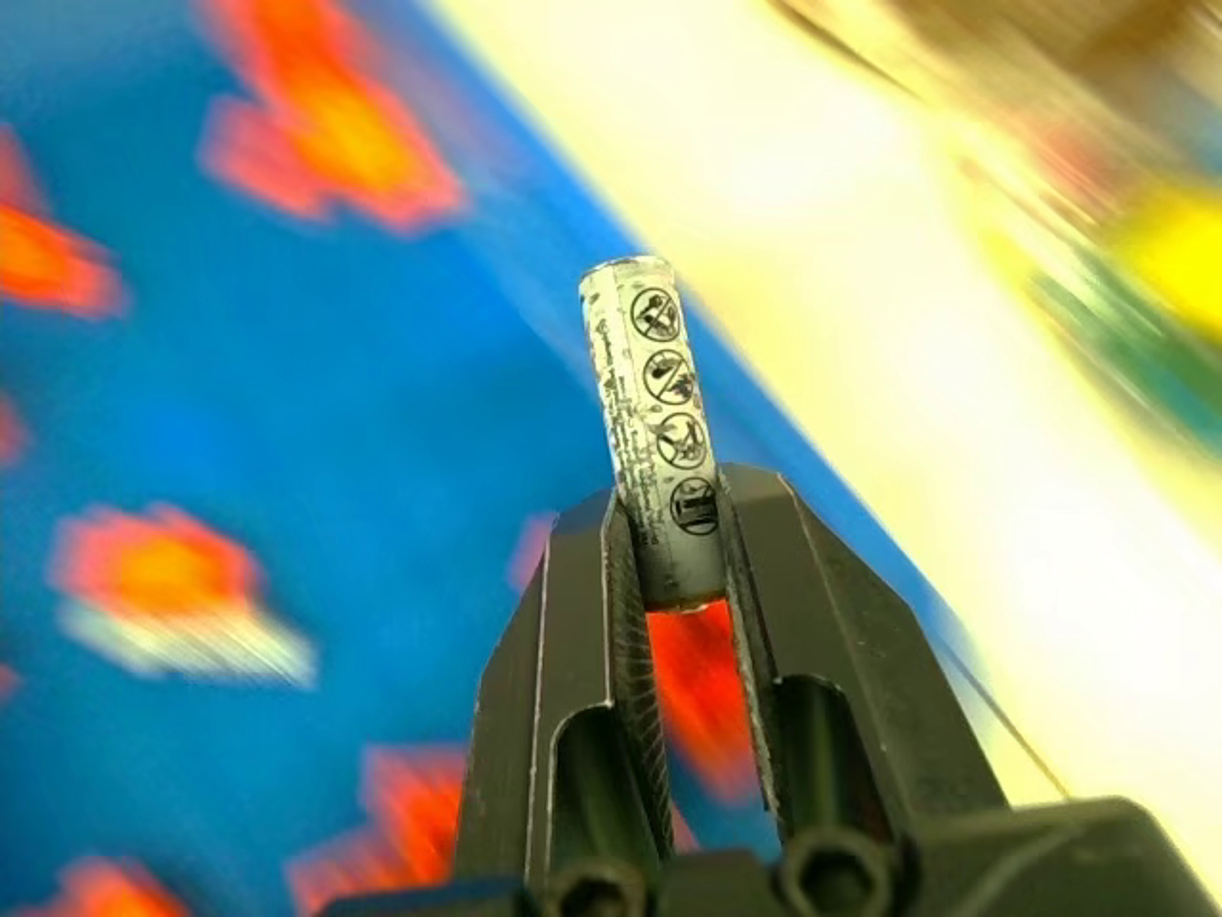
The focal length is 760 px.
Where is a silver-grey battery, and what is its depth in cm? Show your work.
Location: (650, 411)
Opposite edges: (623, 258), (692, 608)
Span in pixels = √((692 − 623)² + (608 − 258)²) = 357 px
Real span ≈ 4.8 cm
Depth = focal length × real span ÷ span in pixels = 760 × 4.8 ÷ 357 = 10.2 cm
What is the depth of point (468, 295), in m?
0.246
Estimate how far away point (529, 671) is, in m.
0.069
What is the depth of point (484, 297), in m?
0.247
